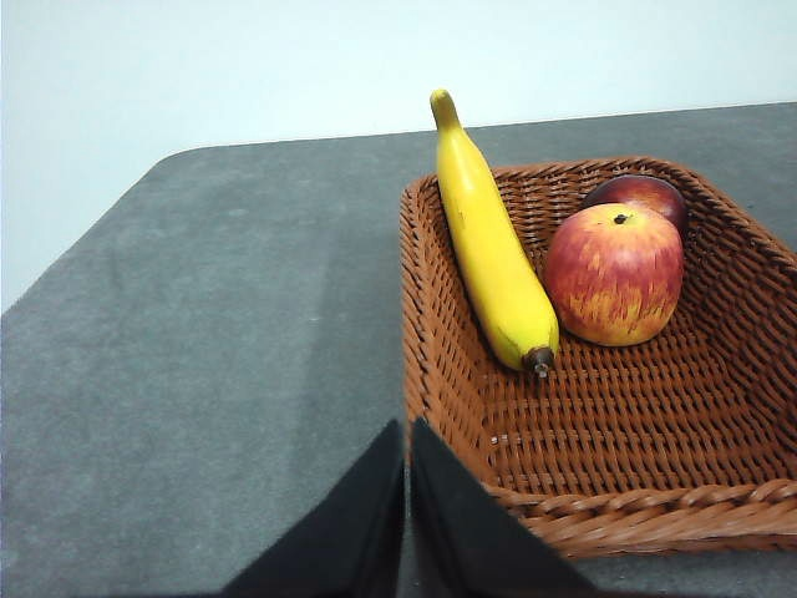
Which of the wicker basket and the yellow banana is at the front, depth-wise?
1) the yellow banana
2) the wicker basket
2)
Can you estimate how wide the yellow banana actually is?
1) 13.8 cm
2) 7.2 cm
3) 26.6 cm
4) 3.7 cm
4)
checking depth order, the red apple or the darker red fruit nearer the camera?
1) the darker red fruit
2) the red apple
2)
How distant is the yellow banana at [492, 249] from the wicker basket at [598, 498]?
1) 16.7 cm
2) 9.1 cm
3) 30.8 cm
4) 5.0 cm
1)
